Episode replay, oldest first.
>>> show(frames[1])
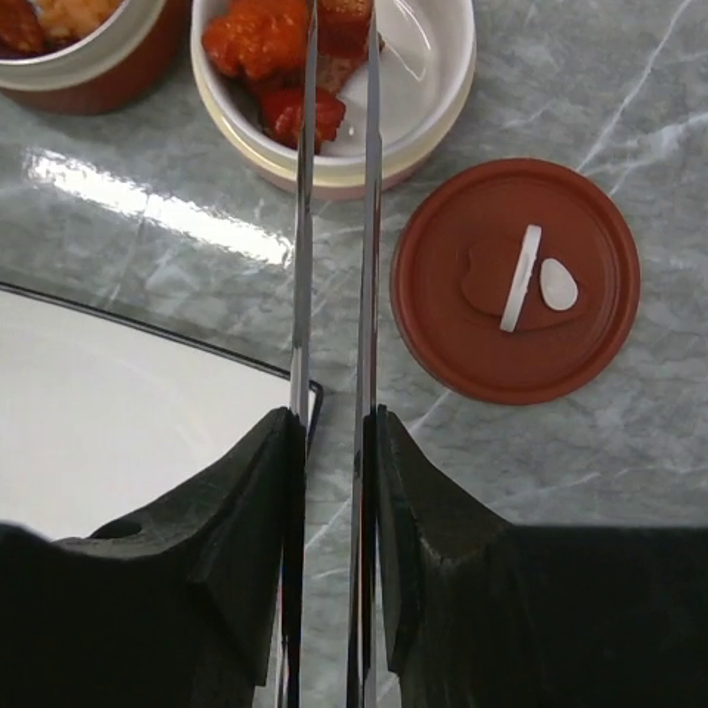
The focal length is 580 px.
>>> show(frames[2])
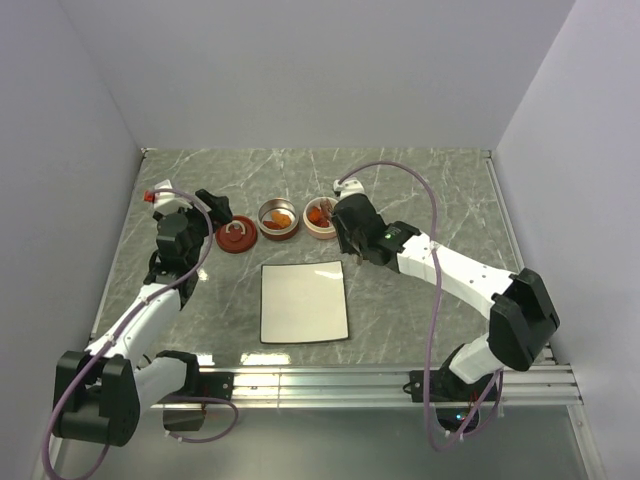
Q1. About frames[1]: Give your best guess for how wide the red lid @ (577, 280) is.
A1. That'd be about 4.5 in.

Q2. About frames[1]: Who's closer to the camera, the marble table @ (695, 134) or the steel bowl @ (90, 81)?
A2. It's the steel bowl.

